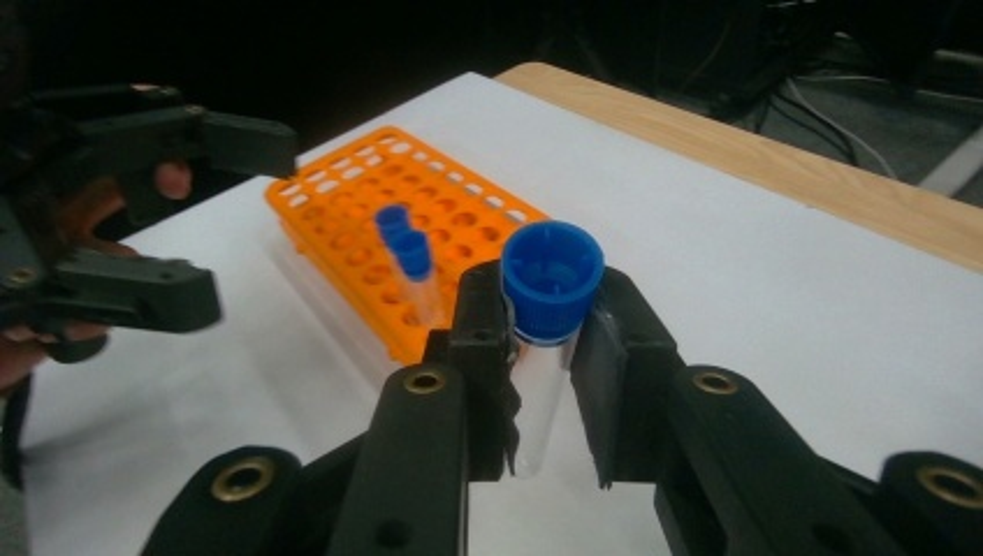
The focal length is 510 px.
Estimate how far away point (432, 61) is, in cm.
133.7
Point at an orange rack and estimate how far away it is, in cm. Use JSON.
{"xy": [383, 170], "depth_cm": 38.7}
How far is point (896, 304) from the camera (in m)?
0.296
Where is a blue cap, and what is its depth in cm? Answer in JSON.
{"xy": [550, 253], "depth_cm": 7.9}
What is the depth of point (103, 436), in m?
0.307
